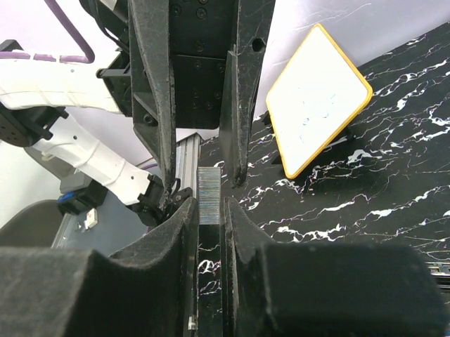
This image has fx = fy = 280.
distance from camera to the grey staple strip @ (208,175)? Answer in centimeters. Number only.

15.2

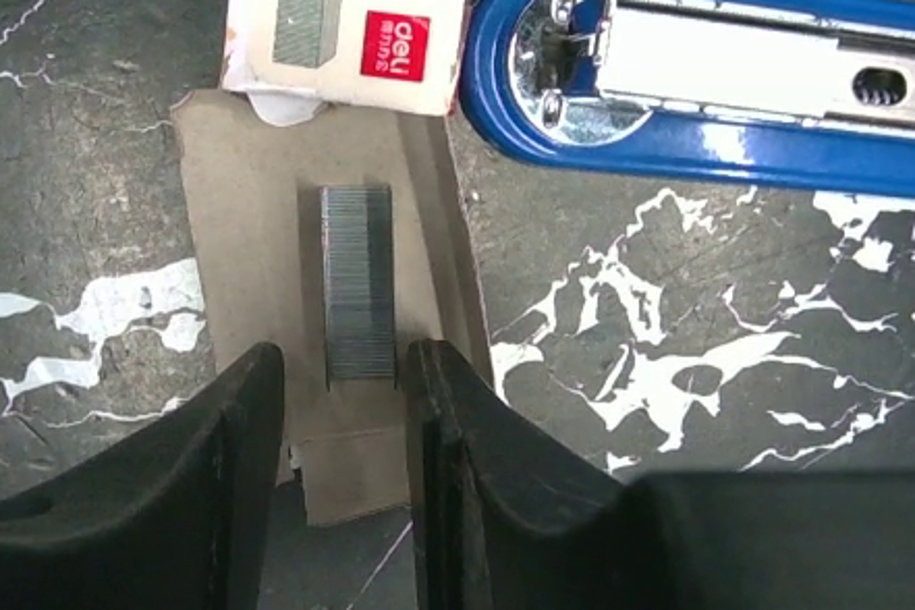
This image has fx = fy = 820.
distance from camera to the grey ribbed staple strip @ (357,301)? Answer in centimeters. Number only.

15.0

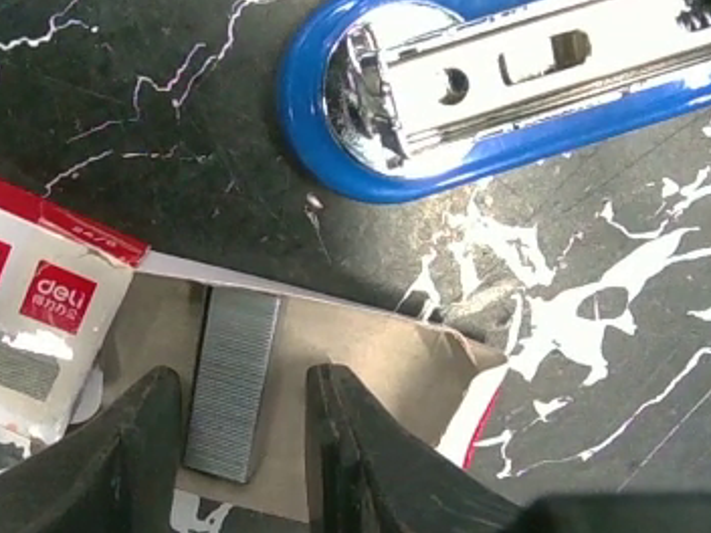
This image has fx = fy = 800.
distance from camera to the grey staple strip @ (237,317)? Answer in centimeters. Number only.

14.4

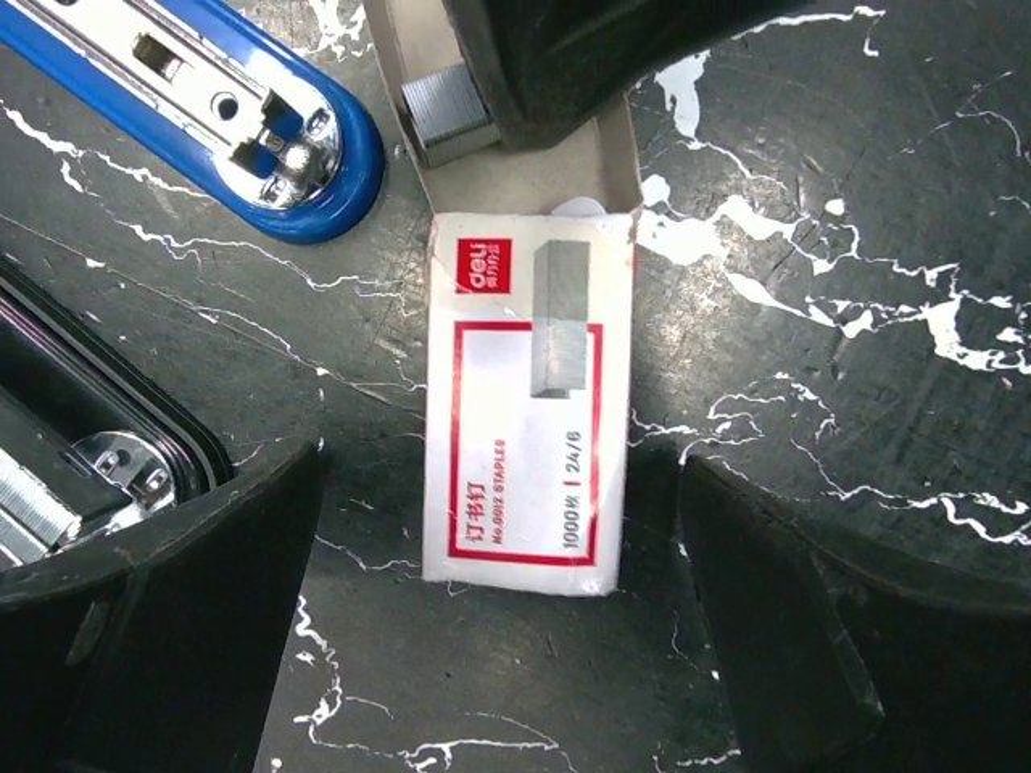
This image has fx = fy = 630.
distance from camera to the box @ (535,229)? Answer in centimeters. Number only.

11.4

